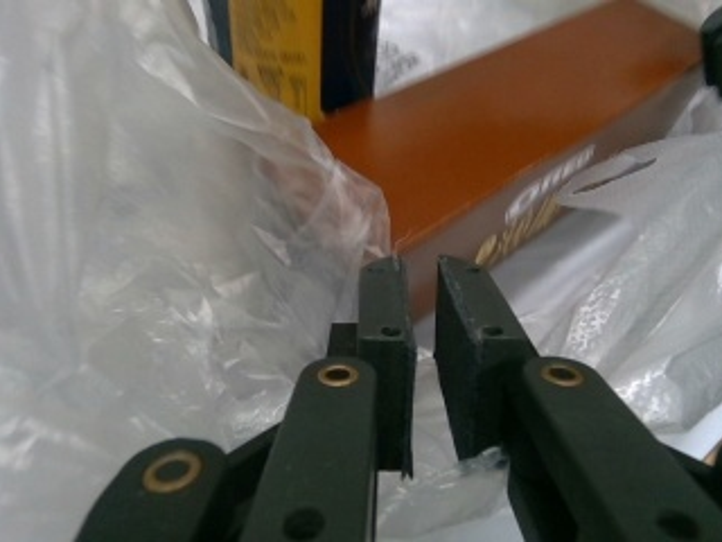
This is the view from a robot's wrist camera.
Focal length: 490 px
1. How much depth separates pixel (238, 382) from pixel (608, 366) (metres)? A rough figure will do.
0.03 m
2. Let me know the depth of pixel (249, 371). In metres, please. A rough figure will do.
0.13 m
3. Give me the depth of pixel (682, 398). In metres, please. A rough figure will do.
0.15 m
4. Distance of pixel (7, 339) relative to pixel (535, 220) (metres)? A rough figure will do.
0.18 m
5. Pick the nearer of pixel (495, 308) and pixel (7, 339).
pixel (495, 308)
6. Depth estimate for pixel (535, 220), please. In metres, please. A rough figure will do.
0.17 m
7. Measure pixel (682, 398) to pixel (238, 382), straight line. In metres, please. A rough figure will do.
0.14 m
